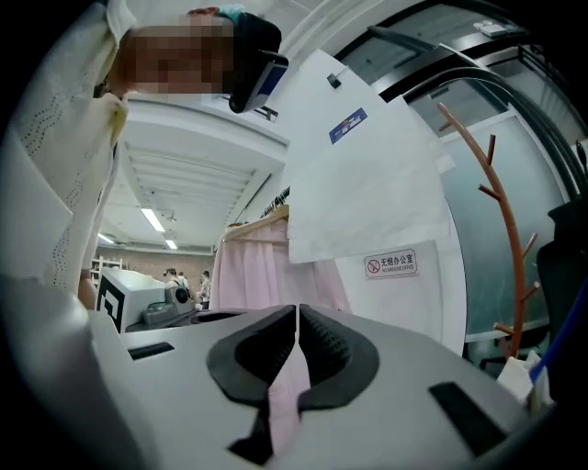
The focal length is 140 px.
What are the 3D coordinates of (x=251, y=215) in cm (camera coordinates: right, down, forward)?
(-72.2, -32.1, 210.2)

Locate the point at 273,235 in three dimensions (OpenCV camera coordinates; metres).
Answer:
(-0.081, -0.001, 0.463)

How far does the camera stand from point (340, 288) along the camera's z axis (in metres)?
0.54

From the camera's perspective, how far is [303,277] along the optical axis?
491 mm

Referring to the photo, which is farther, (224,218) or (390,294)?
(224,218)

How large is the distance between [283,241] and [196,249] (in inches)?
259.05

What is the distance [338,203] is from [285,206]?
0.26m

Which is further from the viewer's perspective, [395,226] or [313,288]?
[313,288]

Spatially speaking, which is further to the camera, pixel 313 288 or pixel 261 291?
pixel 313 288

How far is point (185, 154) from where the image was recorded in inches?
51.11

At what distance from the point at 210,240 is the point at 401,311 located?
18.788ft

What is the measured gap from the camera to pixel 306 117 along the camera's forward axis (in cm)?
117.6

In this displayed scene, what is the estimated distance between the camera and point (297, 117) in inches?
52.41

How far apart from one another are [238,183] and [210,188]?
513 mm

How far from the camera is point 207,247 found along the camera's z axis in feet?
18.60

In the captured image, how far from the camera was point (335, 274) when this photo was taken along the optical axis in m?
0.56

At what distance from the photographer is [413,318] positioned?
1.418 ft

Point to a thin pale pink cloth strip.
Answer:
(283, 399)
